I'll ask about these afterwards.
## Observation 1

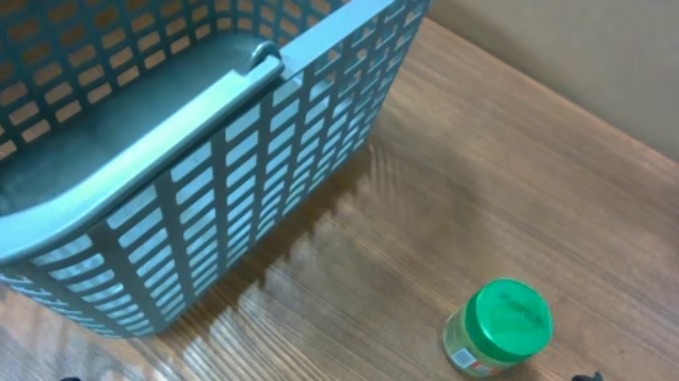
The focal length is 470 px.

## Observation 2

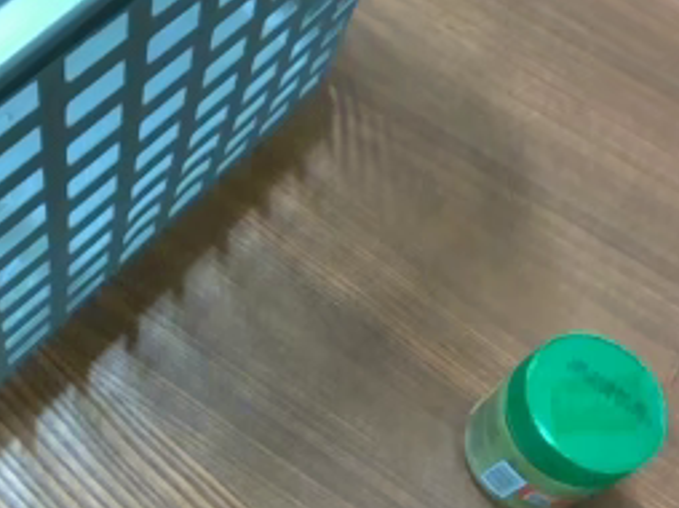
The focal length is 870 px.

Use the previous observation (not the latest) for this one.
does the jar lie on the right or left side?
Right.
